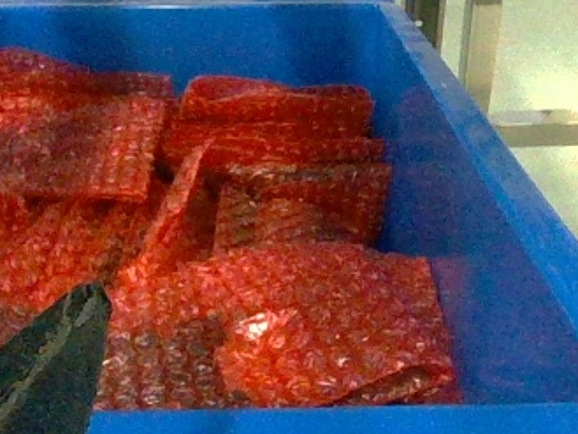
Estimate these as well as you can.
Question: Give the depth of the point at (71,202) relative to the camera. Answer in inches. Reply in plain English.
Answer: 16.3 inches, roughly.

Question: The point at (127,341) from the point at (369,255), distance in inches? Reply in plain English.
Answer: Close to 4.7 inches.

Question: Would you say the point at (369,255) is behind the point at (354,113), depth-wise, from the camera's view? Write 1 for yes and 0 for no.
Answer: 0

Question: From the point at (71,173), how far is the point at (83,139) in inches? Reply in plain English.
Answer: 1.6 inches

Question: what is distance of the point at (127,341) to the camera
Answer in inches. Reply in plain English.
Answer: It's roughly 11.4 inches from the lens.

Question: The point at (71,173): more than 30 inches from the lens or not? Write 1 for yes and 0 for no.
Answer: 0

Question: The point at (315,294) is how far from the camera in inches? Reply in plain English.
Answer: Maybe 11.7 inches.

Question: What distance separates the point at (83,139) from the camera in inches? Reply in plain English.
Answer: The point at (83,139) sits about 18.4 inches away.

